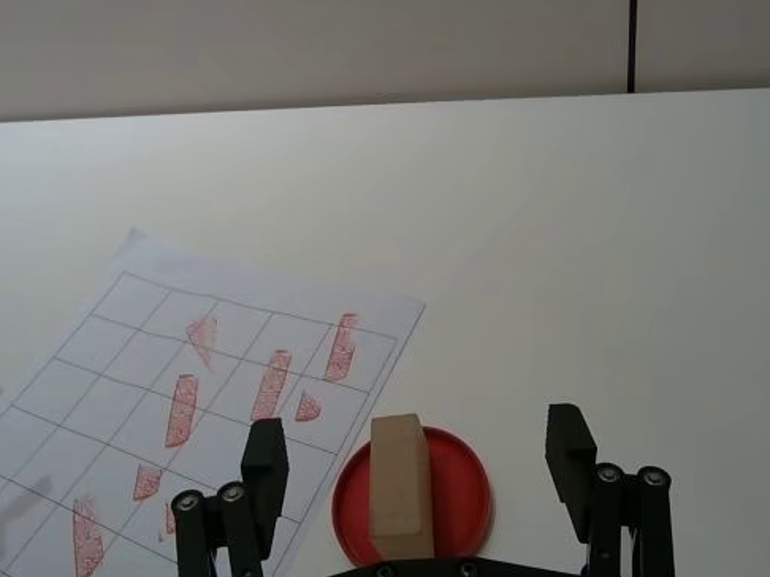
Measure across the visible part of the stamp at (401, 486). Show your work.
Physical size ≈ 2.2 cm
Edges: (369, 488), (429, 485)
Size in the image = √((429 − 369)² + (488 − 485)²) = 60 px
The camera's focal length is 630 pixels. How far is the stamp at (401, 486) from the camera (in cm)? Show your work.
Depth = focal length × physical size / size in the image = 630 × 2.2 / 60 = 23.1 cm
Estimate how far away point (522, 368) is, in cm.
28.2
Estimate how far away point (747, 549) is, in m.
0.219
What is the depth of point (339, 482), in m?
0.256
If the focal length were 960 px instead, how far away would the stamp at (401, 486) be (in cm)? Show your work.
Depth = focal length × physical size / size in the image = 960 × 2.2 / 60 = 35.2 cm
